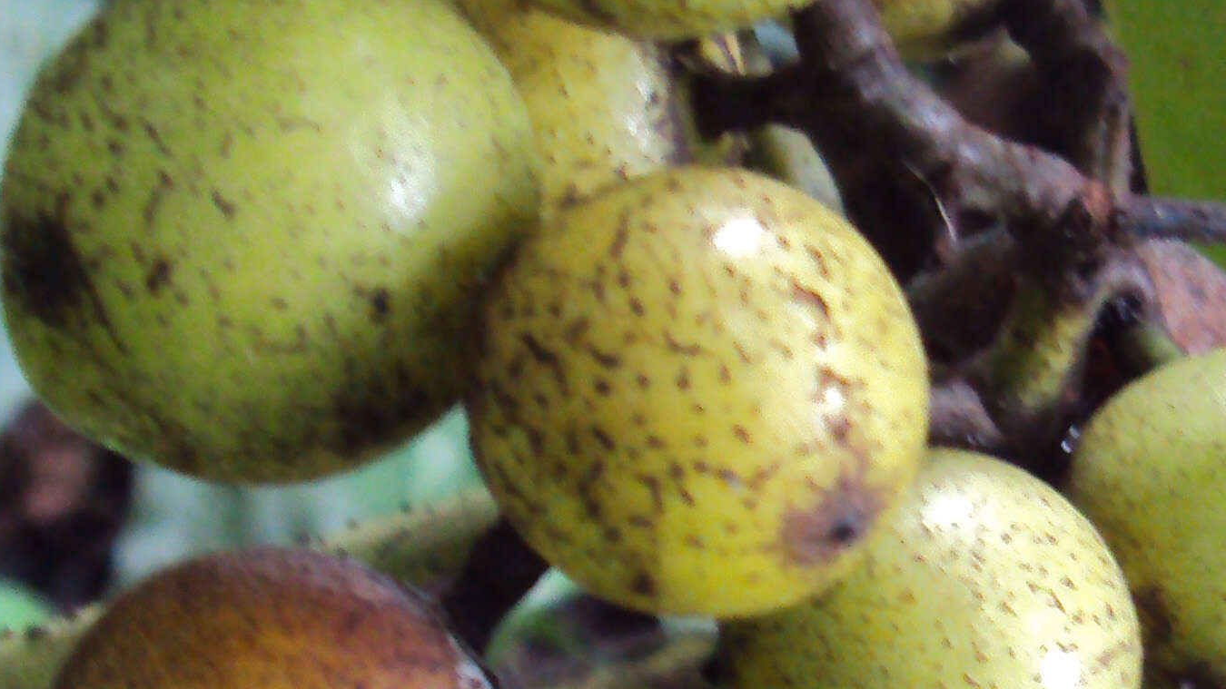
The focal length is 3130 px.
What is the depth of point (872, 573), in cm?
14.1
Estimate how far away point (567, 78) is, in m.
0.157
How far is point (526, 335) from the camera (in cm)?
13.4
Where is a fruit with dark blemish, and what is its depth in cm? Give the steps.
Pixel: (258, 216)
Opposite edges: (77, 428), (438, 5)
Apparent span = sqrt((438 - 77)**2 + (428 - 5)**2) = 556 px
True span ~ 2.4 cm
Distance = focal length * true span / apparent span = 3130 * 2.4 / 556 = 13.5 cm
